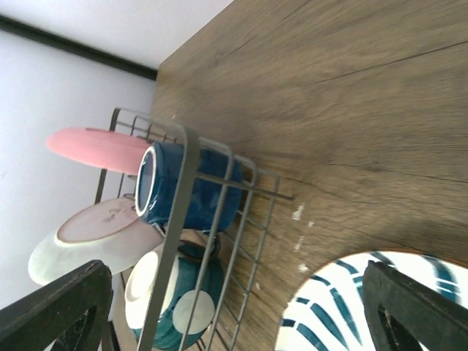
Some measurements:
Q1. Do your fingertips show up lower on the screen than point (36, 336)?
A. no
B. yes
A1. A.

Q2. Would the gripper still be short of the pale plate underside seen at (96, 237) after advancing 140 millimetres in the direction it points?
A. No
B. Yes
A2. B.

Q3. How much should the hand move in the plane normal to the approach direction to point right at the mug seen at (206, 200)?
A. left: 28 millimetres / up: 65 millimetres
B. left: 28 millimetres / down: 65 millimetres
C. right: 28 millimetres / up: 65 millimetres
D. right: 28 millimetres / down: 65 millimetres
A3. B.

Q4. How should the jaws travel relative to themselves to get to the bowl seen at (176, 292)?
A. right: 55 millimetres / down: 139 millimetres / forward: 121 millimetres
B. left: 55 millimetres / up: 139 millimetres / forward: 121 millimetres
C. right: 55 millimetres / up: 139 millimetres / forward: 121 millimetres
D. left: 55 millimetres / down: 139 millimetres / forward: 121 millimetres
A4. D.

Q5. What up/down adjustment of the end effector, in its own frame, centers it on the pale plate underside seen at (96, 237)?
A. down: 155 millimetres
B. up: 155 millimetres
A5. A.

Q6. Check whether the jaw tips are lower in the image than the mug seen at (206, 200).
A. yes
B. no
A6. A.

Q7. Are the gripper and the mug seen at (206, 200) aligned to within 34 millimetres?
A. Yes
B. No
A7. B.

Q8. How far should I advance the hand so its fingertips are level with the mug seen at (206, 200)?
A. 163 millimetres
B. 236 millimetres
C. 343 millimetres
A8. A.

